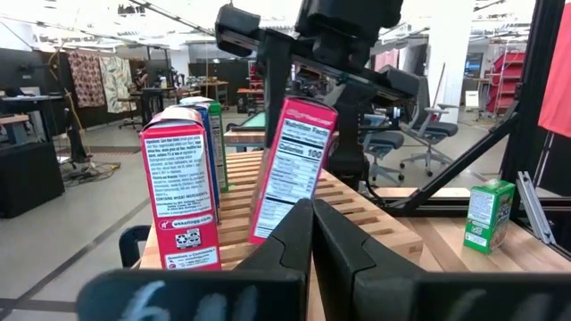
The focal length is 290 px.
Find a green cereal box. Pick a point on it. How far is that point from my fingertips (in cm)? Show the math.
Where the fingertips would meet: pixel (314, 213), depth ≈ 11.0 cm
Green cereal box: pixel (492, 195), depth ≈ 49.0 cm
Forward = object depth − fingertip depth = 49.0 − 11.0 = 38.0 cm
Right of the fingertips ≈ 34.1 cm
Down from the fingertips ≈ 3.6 cm
Total distance = √(forward² + right² + down²) = √(38.0² + 34.1² + 3.6²) = 51.2 cm
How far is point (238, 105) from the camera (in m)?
5.197
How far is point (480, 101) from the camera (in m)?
4.968
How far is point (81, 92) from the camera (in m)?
4.649
